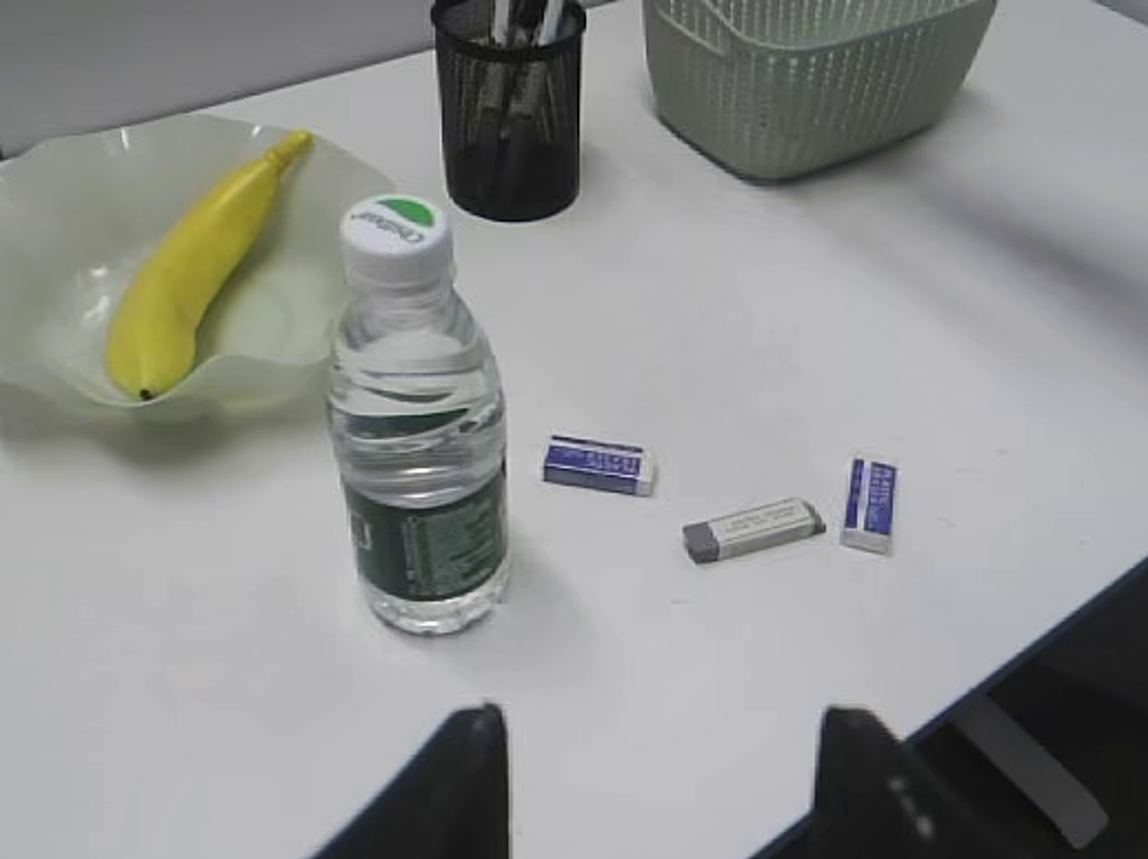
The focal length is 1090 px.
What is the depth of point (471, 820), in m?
0.10
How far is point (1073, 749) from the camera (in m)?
1.13
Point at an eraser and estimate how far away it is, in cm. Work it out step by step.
Location: (791, 520)
Edge pixels: (687, 547), (816, 513)
Apparent size = sqrt((816 - 687)**2 + (547 - 513)**2) = 133 px
Actual size ~ 5.9 cm
Depth = focal length * actual size / apparent size = 1090 * 5.9 / 133 = 48.4 cm
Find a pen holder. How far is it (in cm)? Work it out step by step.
Location: (509, 98)
Edge pixels: (508, 45), (508, 220)
Apparent size = 220 - 45 = 175 px
Actual size ~ 9.7 cm
Depth = focal length * actual size / apparent size = 1090 * 9.7 / 175 = 60.4 cm
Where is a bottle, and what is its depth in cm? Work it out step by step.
Location: (416, 387)
Edge pixels: (329, 416), (502, 413)
Apparent size = sqrt((502 - 329)**2 + (416 - 413)**2) = 173 px
Actual size ~ 5.6 cm
Depth = focal length * actual size / apparent size = 1090 * 5.6 / 173 = 35.3 cm
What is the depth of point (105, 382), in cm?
48.2
